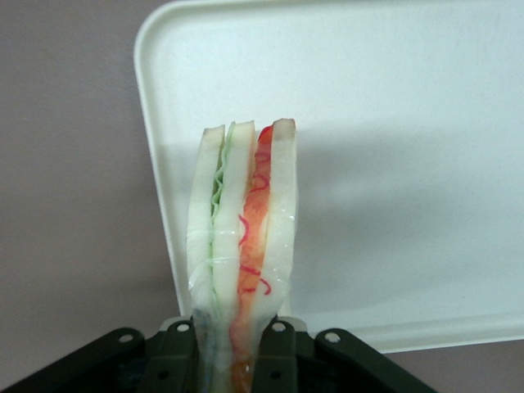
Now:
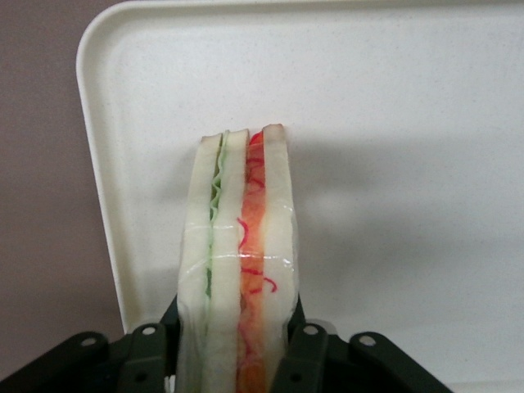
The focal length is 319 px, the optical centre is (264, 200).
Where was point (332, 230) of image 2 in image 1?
[346, 187]
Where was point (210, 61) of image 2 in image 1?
[241, 48]
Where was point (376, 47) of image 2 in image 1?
[378, 30]
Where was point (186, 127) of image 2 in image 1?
[223, 104]
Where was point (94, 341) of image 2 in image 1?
on the gripper
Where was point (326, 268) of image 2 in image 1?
[342, 220]
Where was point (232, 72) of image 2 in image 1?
[260, 56]
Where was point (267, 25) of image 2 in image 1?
[288, 16]
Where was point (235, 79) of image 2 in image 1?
[263, 62]
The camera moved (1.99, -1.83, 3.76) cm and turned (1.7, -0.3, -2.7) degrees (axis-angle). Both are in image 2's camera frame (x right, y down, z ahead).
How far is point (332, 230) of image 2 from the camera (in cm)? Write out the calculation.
Same point in image 1: (346, 187)
Lens distortion: small
Corrected for the turn = (346, 187) rotated by (-1.7, 0.3, 2.7) degrees = (348, 200)
Parallax in y = 200 - 230 = -30 px
Pixels from centre = 200 - 200 = 0 px
Depth = (focal length × move down - pixels from centre × move ahead) / parallax = (319 × (-1.83) - 0 × 3.76) / (-30) = (-583.77 - 0) / (-30) = -583.77 / (-30) = 19.5 cm
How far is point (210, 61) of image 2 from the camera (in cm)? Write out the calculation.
Same point in image 1: (241, 48)
Lens distortion: small
Corrected for the turn = (241, 48) rotated by (-1.7, 0.3, 2.7) degrees = (250, 59)
Parallax in x = 250 - 210 = 40 px
Pixels from centre = 250 - 264 = -14 px
Depth = (focal length × move right - pixels from centre × move ahead) / parallax = (319 × 1.99 - (-14) × 3.76) / 40 = (634.81 - (-52.64)) / 40 = 687.45 / 40 = 17.2 cm
